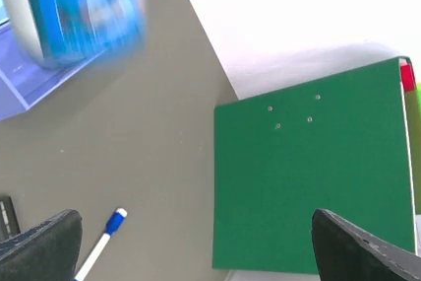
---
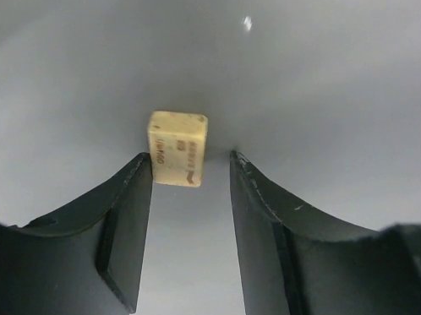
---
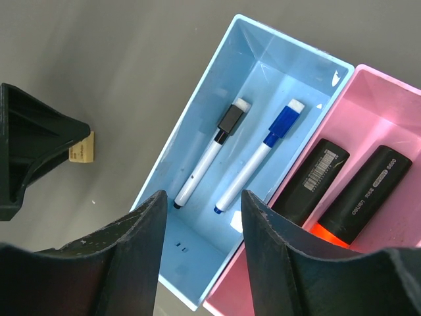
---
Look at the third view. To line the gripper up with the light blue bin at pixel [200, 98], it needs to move 0.1 inches to the left.
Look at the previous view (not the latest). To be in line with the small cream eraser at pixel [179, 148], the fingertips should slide 0.2 inches to the left.
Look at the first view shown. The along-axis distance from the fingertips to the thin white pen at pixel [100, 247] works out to 6.0 inches.
